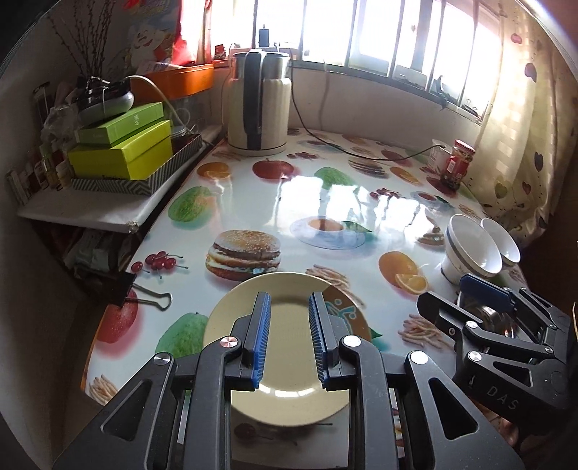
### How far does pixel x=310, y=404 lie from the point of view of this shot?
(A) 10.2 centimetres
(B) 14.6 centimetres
B

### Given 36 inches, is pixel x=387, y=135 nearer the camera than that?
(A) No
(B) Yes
B

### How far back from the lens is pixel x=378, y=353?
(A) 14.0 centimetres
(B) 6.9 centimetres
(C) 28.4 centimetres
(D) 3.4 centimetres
B

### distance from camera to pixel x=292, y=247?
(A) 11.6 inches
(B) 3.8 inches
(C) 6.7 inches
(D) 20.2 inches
A

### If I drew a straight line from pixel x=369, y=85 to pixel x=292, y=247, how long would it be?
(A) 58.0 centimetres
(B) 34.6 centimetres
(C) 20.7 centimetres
A

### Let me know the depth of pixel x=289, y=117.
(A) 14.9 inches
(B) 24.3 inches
B

